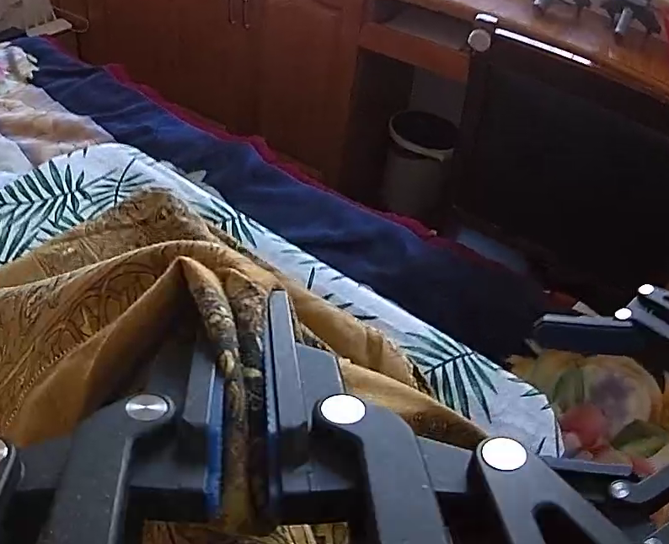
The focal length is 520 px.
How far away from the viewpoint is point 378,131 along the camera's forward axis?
149.6 centimetres

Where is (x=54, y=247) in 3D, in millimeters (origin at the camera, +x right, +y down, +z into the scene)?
(-193, -12, 325)

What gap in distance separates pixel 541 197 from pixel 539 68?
0.767 feet

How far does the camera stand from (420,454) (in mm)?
72

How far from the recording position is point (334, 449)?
0.077 meters

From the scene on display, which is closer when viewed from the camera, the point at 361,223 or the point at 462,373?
the point at 462,373

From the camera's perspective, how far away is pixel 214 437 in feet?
0.245

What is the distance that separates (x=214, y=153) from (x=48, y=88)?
1.505 ft

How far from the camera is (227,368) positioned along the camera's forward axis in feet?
0.296

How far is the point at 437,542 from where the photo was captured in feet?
0.186

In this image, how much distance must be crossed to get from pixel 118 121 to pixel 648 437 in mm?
1004

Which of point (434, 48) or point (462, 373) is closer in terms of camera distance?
point (462, 373)

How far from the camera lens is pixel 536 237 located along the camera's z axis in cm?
86.2

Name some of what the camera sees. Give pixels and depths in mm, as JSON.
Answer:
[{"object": "desk", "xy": [261, 20], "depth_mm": 1274}]

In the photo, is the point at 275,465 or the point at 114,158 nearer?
the point at 275,465

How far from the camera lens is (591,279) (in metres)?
0.845

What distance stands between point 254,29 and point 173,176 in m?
1.075

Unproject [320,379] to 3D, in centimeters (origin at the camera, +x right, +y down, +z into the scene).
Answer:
(-0.2, 1.9, 9.1)
